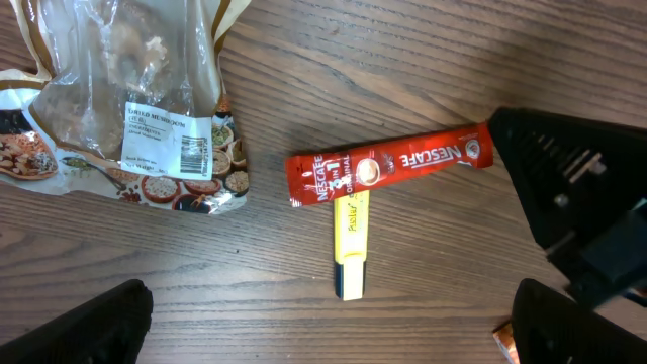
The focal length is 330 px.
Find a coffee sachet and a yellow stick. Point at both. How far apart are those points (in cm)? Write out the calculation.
Coffee sachet: pixel (388, 168), depth: about 22.0 cm
Yellow stick: pixel (350, 247), depth: about 24.4 cm
Difference in the image plane: about 6.2 cm
Depth difference = 24.4 - 22.0 = 2.4 cm
Total distance = sqrt(difference in the image plane^2 + depth difference^2) = sqrt(6.2^2 + 2.4^2) = 6.6 cm
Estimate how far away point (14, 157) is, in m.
0.168
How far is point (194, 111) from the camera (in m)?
0.175
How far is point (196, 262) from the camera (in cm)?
24.1
